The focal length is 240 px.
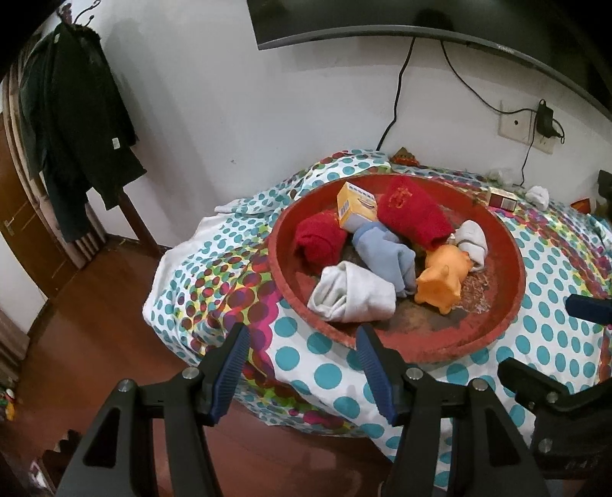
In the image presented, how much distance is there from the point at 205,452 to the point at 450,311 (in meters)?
0.24

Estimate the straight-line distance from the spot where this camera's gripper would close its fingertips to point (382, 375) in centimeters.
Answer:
6.2

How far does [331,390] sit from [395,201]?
21.0 cm

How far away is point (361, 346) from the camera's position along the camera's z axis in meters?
0.11

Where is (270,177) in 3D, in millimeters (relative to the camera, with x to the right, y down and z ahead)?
(-95, -258, 669)

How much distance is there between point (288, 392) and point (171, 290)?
1.157 feet

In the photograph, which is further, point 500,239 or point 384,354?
point 500,239

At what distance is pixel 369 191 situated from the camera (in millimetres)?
379

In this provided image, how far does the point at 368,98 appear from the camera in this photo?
40.6 cm

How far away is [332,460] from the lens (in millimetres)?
532

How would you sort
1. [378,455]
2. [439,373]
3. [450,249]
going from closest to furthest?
[439,373]
[450,249]
[378,455]

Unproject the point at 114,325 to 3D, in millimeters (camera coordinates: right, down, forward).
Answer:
(-1120, 366, 1037)

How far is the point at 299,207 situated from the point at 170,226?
1.06 metres

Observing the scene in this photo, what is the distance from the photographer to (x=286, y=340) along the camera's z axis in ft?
0.72

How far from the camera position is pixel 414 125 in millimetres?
408

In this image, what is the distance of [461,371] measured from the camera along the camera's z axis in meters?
0.16

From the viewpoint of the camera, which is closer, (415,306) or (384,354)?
(384,354)

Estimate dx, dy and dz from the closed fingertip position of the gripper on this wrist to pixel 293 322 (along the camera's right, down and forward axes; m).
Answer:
(-0.009, 0.025, 0.102)

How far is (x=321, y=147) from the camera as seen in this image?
0.54m

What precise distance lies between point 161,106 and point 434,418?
38.05 inches

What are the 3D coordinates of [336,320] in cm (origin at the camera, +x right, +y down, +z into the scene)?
(3.0, 4.9, 19.8)

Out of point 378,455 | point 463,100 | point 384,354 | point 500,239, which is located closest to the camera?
point 384,354

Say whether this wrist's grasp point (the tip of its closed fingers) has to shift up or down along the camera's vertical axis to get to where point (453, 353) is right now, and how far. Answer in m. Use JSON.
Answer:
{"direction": "down", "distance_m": 0.033}

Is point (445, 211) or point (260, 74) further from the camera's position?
point (260, 74)

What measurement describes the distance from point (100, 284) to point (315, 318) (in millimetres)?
1981

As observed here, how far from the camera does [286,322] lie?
23.4 centimetres

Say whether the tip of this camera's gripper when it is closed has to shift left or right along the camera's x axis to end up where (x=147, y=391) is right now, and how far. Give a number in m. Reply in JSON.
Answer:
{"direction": "left", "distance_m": 0.058}
